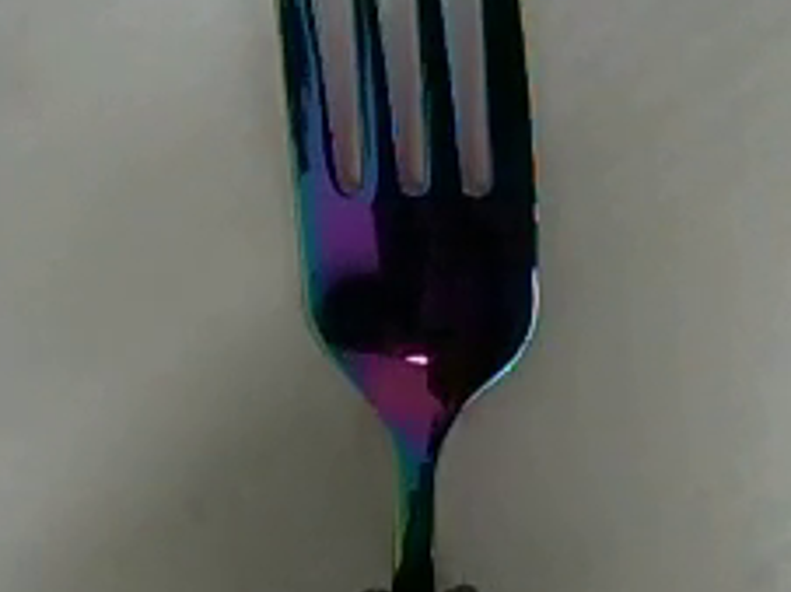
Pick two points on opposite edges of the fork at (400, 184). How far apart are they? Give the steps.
Physical size ≈ 2.3 cm
Edge pixels: (298, 195), (534, 172)
Size in the image = √((534 - 298)² + (195 - 172)²) = 237 px
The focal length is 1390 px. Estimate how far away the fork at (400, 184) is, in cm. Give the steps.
Depth = focal length × physical size / size in the image = 1390 × 2.3 / 237 = 13.5 cm
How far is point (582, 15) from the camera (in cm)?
13.6
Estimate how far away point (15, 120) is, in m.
0.141
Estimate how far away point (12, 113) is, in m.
0.141
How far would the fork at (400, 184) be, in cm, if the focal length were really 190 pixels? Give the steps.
Depth = focal length × physical size / size in the image = 190 × 2.3 / 237 = 1.8 cm
